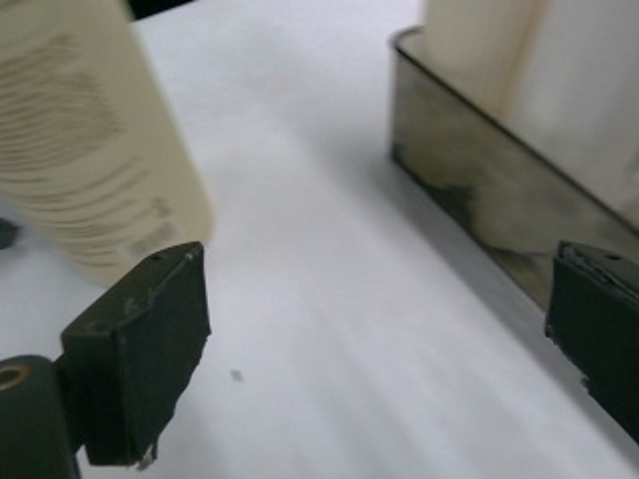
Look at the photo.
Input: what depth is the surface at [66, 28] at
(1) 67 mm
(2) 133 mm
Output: (2) 133 mm
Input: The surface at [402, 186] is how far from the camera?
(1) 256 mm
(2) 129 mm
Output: (1) 256 mm
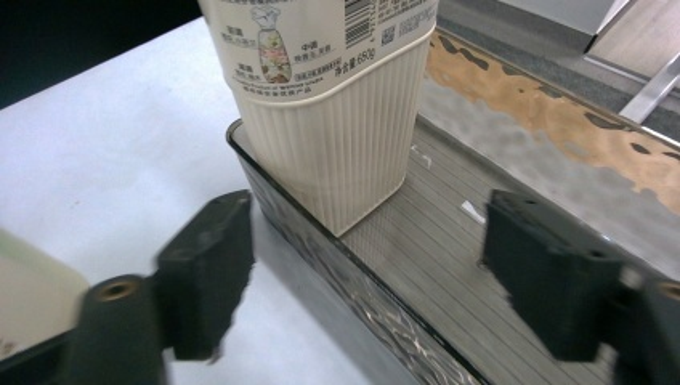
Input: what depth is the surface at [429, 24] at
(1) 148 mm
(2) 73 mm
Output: (1) 148 mm
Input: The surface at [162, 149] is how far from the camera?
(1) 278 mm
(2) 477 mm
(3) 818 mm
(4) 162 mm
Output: (1) 278 mm
